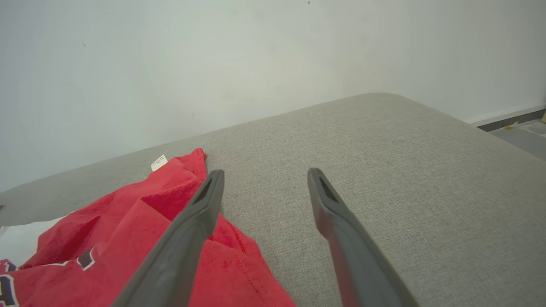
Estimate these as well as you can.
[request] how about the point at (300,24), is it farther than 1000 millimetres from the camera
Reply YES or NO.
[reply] NO
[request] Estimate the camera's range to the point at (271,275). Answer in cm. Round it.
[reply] 16
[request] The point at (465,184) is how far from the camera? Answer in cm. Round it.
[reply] 21
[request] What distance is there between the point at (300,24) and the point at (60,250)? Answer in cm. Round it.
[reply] 63
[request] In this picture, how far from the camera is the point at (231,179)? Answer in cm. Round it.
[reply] 28
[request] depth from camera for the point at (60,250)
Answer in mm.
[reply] 204
